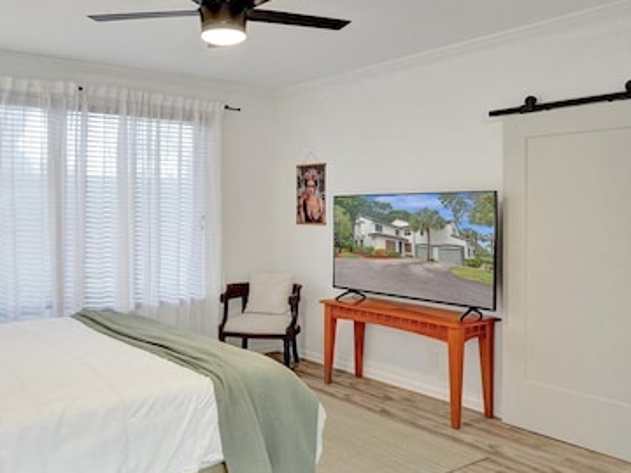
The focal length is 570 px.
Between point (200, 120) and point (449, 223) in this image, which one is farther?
point (200, 120)

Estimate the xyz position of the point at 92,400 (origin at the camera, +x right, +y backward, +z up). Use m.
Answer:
(-0.88, -2.21, -0.64)

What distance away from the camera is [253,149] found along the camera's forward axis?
574cm

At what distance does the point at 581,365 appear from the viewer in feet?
12.2

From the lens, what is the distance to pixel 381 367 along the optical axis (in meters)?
5.02

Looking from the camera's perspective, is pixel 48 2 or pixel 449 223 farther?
pixel 449 223

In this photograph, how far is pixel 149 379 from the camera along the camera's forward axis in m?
2.45

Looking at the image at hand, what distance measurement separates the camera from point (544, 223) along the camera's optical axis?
385 centimetres

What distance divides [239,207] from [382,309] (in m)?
1.92

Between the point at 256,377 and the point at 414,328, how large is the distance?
1879mm

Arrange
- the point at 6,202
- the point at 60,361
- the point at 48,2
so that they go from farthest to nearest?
1. the point at 6,202
2. the point at 48,2
3. the point at 60,361

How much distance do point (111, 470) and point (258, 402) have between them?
2.28 ft

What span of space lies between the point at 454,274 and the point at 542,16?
1.77m

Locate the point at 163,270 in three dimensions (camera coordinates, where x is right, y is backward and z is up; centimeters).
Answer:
(-136, -502, -30)

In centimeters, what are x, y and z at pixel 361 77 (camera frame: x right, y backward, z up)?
(40, -503, 139)

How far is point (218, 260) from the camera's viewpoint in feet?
17.4

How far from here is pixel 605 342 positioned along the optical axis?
3.61 meters

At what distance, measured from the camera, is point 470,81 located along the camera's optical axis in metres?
4.28

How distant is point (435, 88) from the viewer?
4.51 metres

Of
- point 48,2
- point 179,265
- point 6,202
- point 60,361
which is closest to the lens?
point 60,361

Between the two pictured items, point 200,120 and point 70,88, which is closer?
point 70,88

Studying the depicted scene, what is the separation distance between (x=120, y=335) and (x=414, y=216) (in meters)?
2.32

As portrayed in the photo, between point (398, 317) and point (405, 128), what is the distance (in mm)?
1546
